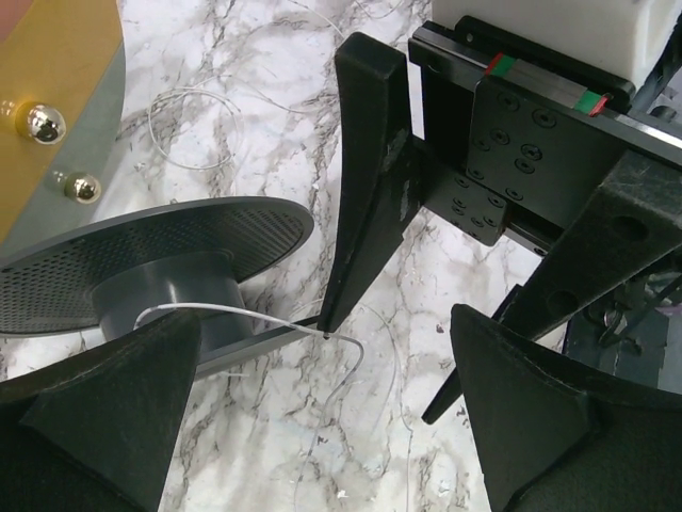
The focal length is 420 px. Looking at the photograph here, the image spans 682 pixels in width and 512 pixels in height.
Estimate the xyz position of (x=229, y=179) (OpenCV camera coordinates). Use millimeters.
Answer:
(-109, -77, 394)

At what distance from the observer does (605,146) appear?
9.9 cm

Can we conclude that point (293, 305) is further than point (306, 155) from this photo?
No

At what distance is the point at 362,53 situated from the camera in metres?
0.119

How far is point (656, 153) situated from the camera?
0.297ft

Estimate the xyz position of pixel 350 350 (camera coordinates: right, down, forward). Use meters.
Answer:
(0.005, 0.081, 0.381)

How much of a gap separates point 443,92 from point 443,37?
26 millimetres

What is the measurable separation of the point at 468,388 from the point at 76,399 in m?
0.104

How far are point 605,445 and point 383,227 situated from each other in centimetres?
11.8

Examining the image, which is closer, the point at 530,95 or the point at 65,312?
the point at 530,95

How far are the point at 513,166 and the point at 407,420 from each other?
0.304 metres

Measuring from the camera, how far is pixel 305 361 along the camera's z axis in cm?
36.7

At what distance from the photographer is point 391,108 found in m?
0.125

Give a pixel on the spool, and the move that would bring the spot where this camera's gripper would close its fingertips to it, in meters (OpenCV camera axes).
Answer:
(139, 267), offset (-0.099, -0.016, 0.065)

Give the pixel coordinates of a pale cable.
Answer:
(228, 309)

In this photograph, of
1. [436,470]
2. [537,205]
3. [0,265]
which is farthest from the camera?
[436,470]

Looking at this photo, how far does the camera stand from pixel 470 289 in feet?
1.423

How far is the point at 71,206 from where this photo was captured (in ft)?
1.007

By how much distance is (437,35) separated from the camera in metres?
0.121
